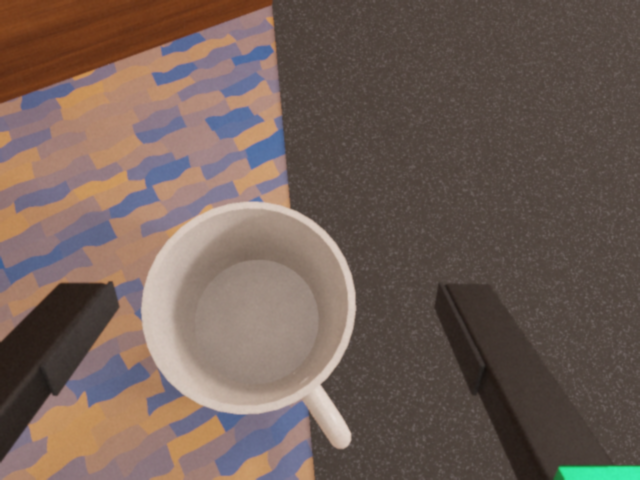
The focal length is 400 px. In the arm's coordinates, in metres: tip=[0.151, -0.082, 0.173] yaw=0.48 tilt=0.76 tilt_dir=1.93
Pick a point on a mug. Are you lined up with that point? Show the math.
Mug: pixel (251, 312)
Where the gripper would land if lowered vertically: (271, 327)
Offset right in the picture: about -0.013 m
Offset up in the picture: about 0.009 m
Picture right, in the arm's axes = (cos(yaw), sin(yaw)) = (cos(0.48), sin(0.48)) = (0.887, 0.462)
Picture up, in the arm's axes = (-sin(yaw), cos(yaw)) = (-0.462, 0.887)
Move = offset right * picture right + offset up * picture up = -0.013 * (0.887, 0.462) + 0.009 * (-0.462, 0.887) = (-0.016, 0.002) m
Target = tip + move = (0.151, -0.082) + (-0.016, 0.002) = (0.135, -0.080) m
Length of the move = sqrt((-0.016)^2 + 0.002^2) = 0.016 m
Lined up (within 0.02 m)? 0.016 < 0.02, so yes
